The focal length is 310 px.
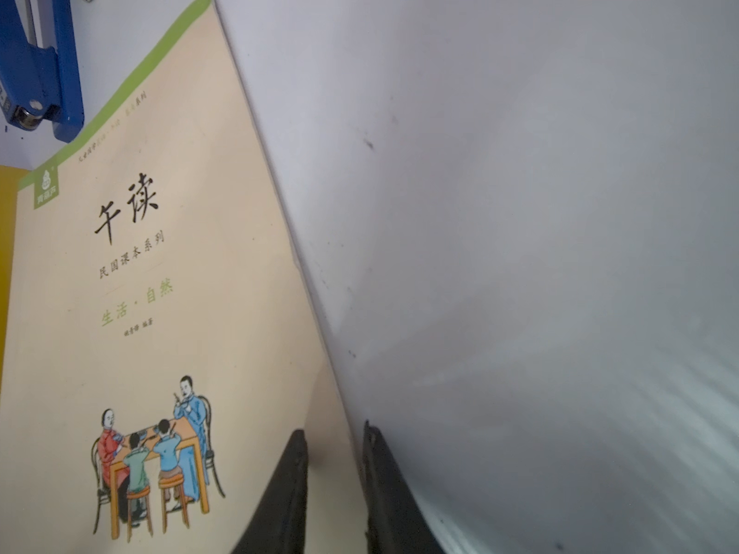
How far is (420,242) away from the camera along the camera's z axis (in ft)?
0.288

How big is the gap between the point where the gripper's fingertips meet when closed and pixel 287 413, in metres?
0.021

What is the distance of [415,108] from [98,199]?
18.5 centimetres

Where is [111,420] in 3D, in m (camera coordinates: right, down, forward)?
(-0.128, 0.067, 0.141)

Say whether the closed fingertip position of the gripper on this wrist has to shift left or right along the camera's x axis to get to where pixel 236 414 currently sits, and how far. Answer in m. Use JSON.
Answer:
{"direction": "left", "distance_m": 0.040}

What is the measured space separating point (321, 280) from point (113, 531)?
154mm

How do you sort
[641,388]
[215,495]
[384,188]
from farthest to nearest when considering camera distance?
[215,495] > [384,188] > [641,388]

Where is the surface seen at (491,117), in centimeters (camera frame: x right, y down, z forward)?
(2.9, -3.6, 7.9)

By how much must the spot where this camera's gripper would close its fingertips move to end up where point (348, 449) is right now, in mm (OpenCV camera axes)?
(5, 0, 0)

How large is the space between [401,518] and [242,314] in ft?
0.263

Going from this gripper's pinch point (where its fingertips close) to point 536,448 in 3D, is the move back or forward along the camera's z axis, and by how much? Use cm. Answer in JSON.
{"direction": "back", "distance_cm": 1.7}

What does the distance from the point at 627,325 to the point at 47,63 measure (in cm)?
30.8

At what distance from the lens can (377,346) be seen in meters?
0.094

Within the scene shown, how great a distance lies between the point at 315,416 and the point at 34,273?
0.746 feet

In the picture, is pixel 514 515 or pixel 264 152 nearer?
pixel 514 515

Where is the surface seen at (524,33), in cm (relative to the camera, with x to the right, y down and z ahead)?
(3.5, -5.2, 7.5)

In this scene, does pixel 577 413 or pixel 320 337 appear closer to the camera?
pixel 577 413

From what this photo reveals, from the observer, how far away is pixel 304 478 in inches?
3.15

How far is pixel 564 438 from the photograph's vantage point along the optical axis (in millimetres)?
76

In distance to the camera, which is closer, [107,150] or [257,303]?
[257,303]

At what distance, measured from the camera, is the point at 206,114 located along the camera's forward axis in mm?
124

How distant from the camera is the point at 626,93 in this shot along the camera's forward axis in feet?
0.223

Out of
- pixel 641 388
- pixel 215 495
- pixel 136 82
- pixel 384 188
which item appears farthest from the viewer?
pixel 136 82

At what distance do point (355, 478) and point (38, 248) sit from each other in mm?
251

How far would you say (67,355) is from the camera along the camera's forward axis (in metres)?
0.159

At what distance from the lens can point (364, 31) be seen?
0.300 ft

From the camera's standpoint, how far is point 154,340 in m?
0.133
